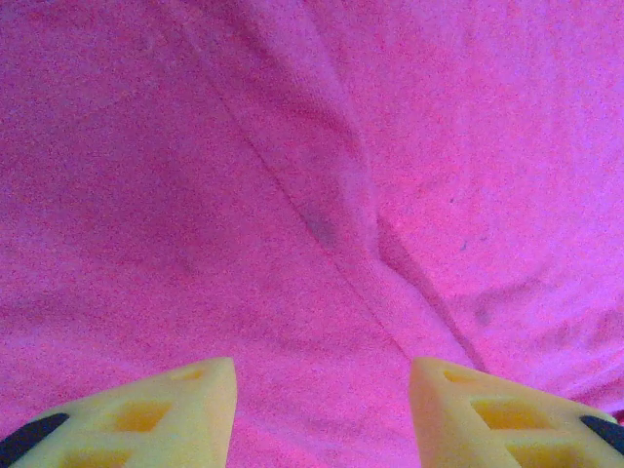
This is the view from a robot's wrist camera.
Prompt: Estimate the distance between the camera and the point at [6, 222].
a: 19.8 cm
b: 10.1 cm
Response: b

Prompt: Range to the point at [471, 124]?
a: 7.8 cm
b: 4.0 cm
c: 2.0 cm
d: 15.4 cm
Response: d

Prompt: how about the point at [228, 156], is it farther than 5 cm from the camera
a: Yes
b: No
Response: a

Prompt: Estimate the distance that separates the point at [6, 222] and the point at [331, 400].
a: 27.5 cm
b: 14.0 cm
c: 54.2 cm
Response: b

Prompt: What depth does the camera see the point at [331, 400] at?
a: 17.4 cm
b: 57.0 cm
c: 31.5 cm
d: 103.1 cm
Response: a

